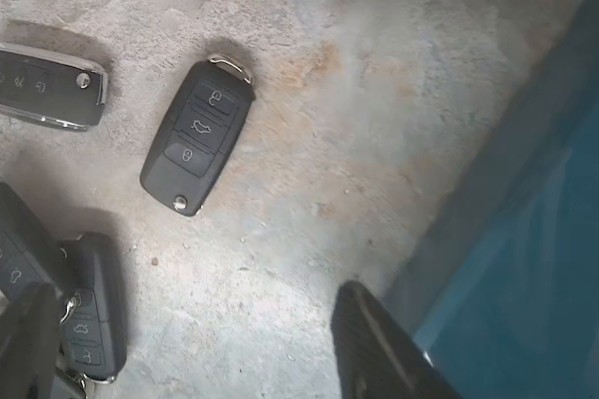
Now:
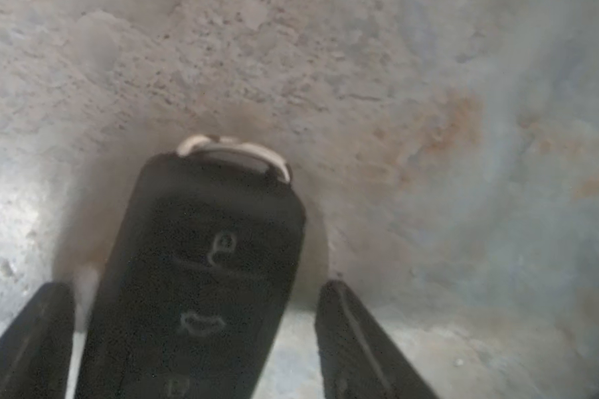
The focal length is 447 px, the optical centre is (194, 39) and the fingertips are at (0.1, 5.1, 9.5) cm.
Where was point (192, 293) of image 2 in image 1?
[198, 113]
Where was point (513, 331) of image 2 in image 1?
[375, 174]
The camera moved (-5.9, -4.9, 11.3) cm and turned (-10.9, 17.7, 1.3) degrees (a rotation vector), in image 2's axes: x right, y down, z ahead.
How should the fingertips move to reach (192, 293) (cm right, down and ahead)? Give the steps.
In image 1: (198, 113)
Lens distortion: small
With the camera's turn undone = (198, 113) rotated by (10.9, -17.7, -1.3) degrees = (57, 30)
Shift in y = 30 - 293 = -263 px
Pixels from centre = 30 - 39 = -9 px
Depth = (focal length × move down - pixels from centre × move ahead) / shift = (447 × (-4.9) - (-9) × 11.3) / (-263) = (-2190.3 - (-101.7)) / (-263) = -2088.6 / (-263) = 7.9 cm
Right of the camera ≈ 0.0 cm
Down from the camera ≈ 4.2 cm
From the fingertips = (right, down, depth) - fingertips = (0.0, 4.2, 7.9) - (0.1, 5.1, 9.5) = (-0.1, -0.9, -1.6) cm
Between the fingers? maybe
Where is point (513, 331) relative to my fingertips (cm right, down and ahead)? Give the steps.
In image 1: (375, 174)
Lens distortion: small
With the camera's turn undone = (375, 174) rotated by (10.9, -17.7, -1.3) degrees = (226, 76)
Shift in x = 226 - 513 = -287 px
Pixels from centre = 226 - 194 = 32 px
Depth = (focal length × move right - pixels from centre × move ahead) / shift = (447 × (-5.9) - 32 × 11.3) / (-287) = (-2637.3 - 361.6) / (-287) = -2998.9 / (-287) = 10.4 cm
Right of the camera ≈ 7.4 cm
Down from the camera ≈ 6.3 cm
From the fingertips = (right, down, depth) - fingertips = (7.4, 6.3, 10.4) - (0.1, 5.1, 9.5) = (7.3, 1.2, 0.9) cm
Between the fingers? no
